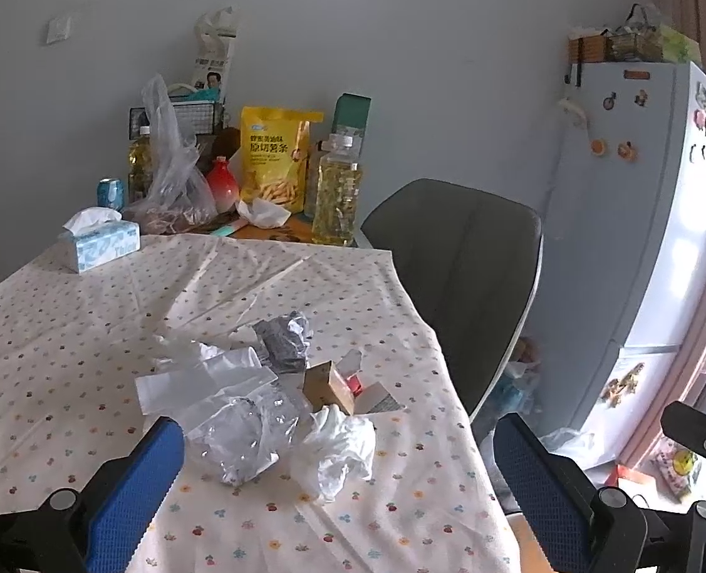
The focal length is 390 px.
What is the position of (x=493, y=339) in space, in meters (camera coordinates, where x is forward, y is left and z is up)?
(0.802, -0.310, -0.112)

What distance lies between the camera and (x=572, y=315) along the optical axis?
3.748 feet

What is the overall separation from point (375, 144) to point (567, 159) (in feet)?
2.225

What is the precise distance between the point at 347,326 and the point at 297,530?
0.986ft

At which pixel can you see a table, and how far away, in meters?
(24, 361), 0.308 meters

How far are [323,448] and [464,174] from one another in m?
1.141

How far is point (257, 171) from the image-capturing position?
0.916m

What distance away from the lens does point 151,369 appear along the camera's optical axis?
1.148ft

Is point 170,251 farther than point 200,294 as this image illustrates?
Yes

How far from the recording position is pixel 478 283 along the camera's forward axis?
0.872 metres

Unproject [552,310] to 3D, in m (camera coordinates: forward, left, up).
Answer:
(1.247, -0.715, -0.076)

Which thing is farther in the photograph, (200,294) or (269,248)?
(269,248)

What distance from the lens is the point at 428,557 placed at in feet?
0.701

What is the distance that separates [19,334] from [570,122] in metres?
1.544

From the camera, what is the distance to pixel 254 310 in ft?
1.636

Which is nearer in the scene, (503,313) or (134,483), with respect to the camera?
(134,483)

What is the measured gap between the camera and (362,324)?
1.673ft

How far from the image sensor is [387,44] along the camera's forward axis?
102.3 cm
